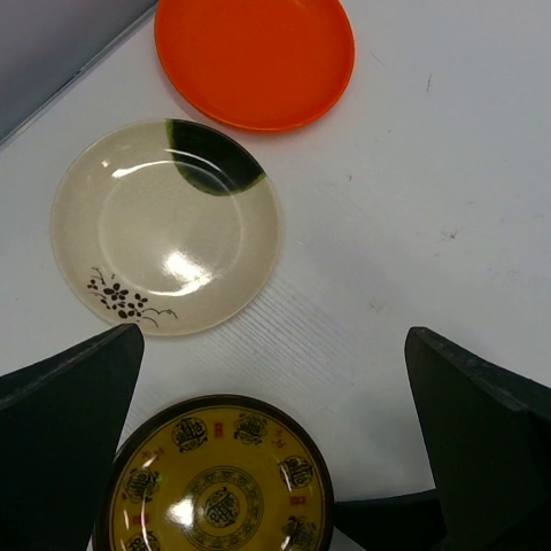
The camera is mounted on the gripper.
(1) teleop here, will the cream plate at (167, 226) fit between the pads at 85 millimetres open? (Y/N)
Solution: N
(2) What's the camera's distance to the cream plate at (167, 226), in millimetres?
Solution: The camera is 314 millimetres from the cream plate at (167, 226).
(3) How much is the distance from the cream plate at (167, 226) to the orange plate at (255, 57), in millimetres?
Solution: I'd say 150 millimetres.
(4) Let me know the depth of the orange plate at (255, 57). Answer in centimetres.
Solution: I'd say 34.4 centimetres.
